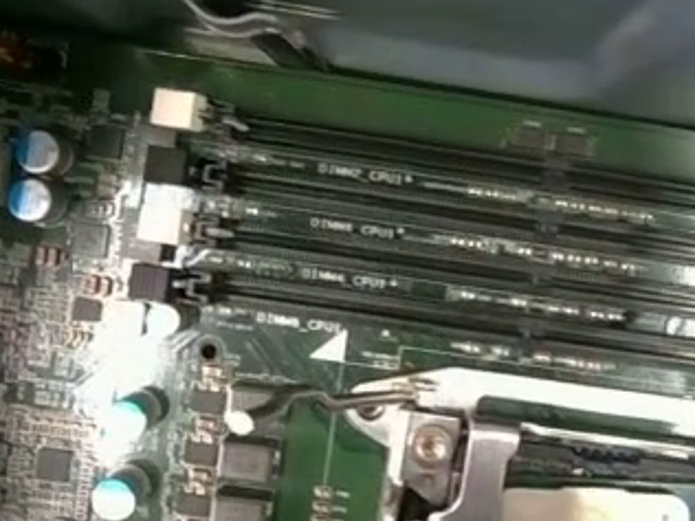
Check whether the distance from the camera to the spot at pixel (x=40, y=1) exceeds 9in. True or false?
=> False.
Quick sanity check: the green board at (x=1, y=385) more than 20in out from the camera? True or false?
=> False.
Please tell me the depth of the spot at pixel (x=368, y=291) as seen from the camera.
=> About 7in.
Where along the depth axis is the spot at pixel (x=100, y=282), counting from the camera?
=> About 7in.
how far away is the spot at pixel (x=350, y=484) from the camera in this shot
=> About 7in.
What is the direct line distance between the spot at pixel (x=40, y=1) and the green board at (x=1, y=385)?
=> About 3in.
